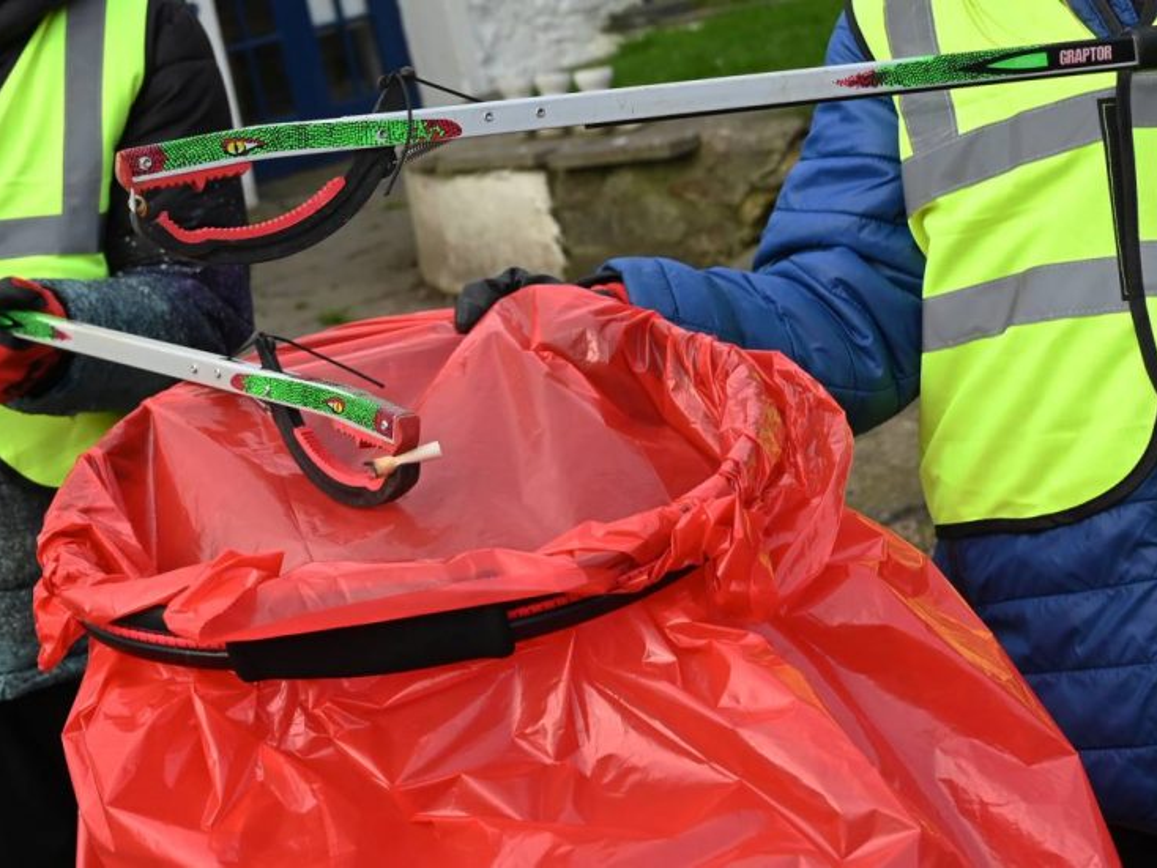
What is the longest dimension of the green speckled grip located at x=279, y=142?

0.6 ft

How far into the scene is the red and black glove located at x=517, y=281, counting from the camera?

5.3 ft

